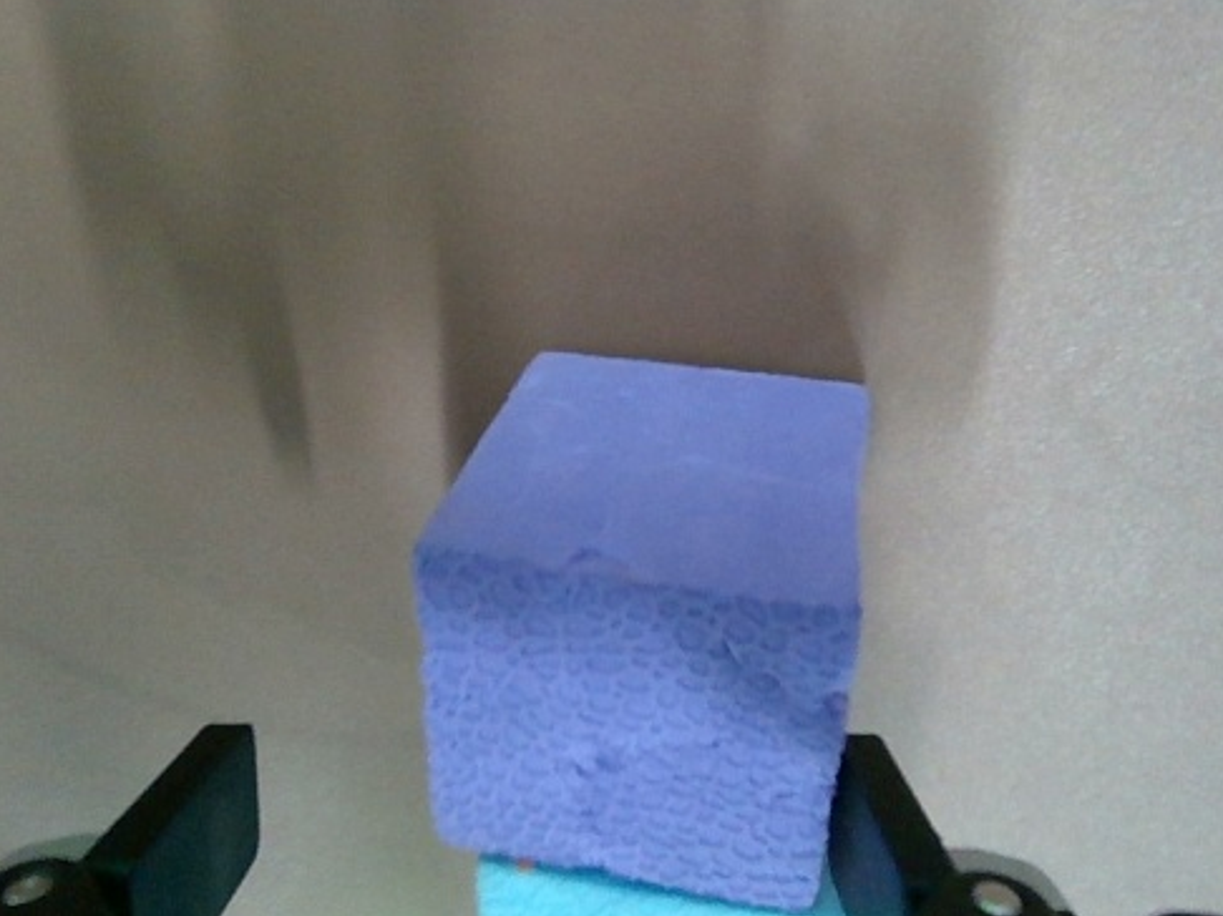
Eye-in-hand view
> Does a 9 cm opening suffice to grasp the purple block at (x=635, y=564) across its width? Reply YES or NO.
YES
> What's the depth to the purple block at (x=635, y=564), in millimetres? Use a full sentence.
From the viewpoint of this photo, the purple block at (x=635, y=564) is 127 mm away.
